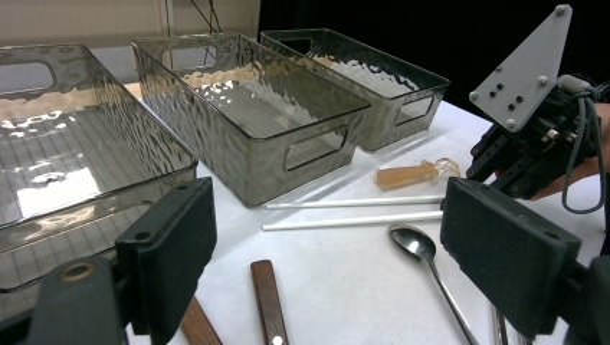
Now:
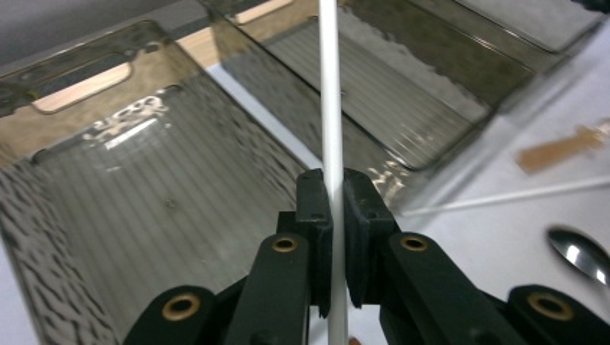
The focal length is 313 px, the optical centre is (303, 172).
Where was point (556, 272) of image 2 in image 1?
[391, 255]
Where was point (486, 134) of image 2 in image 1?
[354, 162]
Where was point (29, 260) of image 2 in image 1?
out of view
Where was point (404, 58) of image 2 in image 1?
[294, 107]
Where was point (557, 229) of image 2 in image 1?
[398, 225]
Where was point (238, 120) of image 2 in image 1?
[130, 111]
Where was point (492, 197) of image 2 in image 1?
[349, 202]
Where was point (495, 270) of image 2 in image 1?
[340, 251]
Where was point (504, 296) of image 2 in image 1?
[343, 270]
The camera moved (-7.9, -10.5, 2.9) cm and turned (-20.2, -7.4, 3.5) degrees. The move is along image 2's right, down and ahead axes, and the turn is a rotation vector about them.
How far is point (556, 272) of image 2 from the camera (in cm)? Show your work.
Same point in image 1: (391, 255)
Lens distortion: small
Corrected for the turn = (391, 255) rotated by (20.2, 7.4, -3.5) degrees = (435, 137)
Shift in y = 137 − 272 = -135 px
Pixels from centre = 137 − 172 = -35 px
Depth = (focal length × move down − pixels from centre × move ahead) / shift = (313 × (-10.5) − (-35) × 2.9) / (-135) = (-3286.5 − (-101.5)) / (-135) = -3185 / (-135) = 23.6 cm
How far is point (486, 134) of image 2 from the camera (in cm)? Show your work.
Same point in image 1: (354, 162)
Lens distortion: small
Corrected for the turn = (354, 162) rotated by (20.2, 7.4, -3.5) degrees = (399, 38)
Shift in y = 38 − 134 = -96 px
Pixels from centre = 38 − 172 = -134 px
Depth = (focal length × move down − pixels from centre × move ahead) / shift = (313 × (-10.5) − (-134) × 2.9) / (-96) = (-3286.5 − (-388.6)) / (-96) = -2897.9 / (-96) = 30.2 cm
